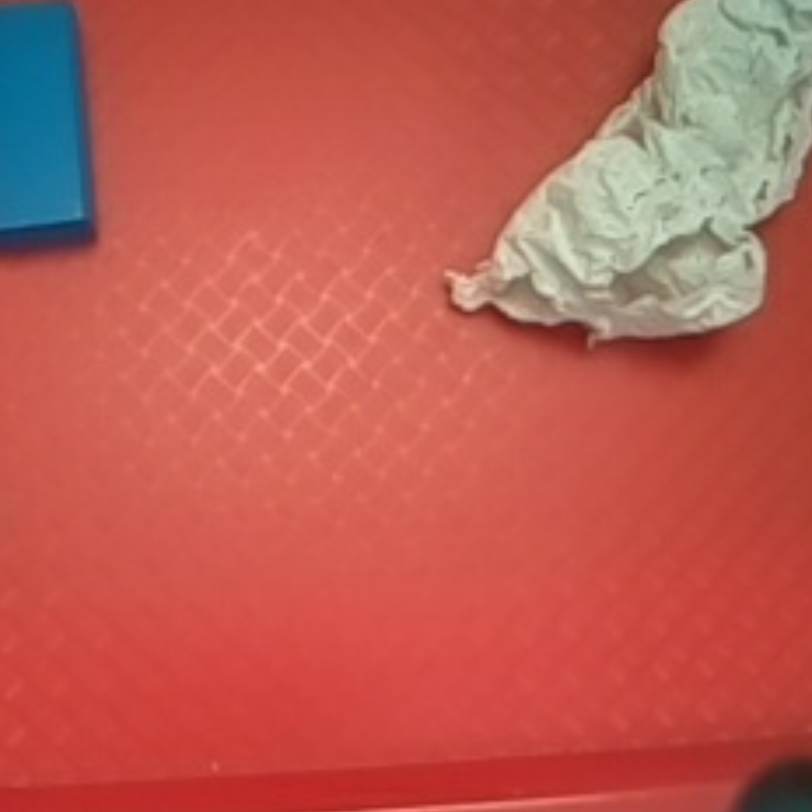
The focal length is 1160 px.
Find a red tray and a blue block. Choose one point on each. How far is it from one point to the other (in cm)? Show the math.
Red tray: at (348, 561), depth ~ 28.7 cm
Blue block: at (29, 166), depth ~ 27.9 cm
Offset in the image plane ~ 12.4 cm
Depth offset = 28.7 - 27.9 = 0.8 cm
Total distance = sqrt(offset in the image plane**2 + depth offset**2) = sqrt(12.4**2 + 0.8**2) = 12.4 cm
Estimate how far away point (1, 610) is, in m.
0.28
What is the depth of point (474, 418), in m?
0.29
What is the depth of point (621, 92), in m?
0.29
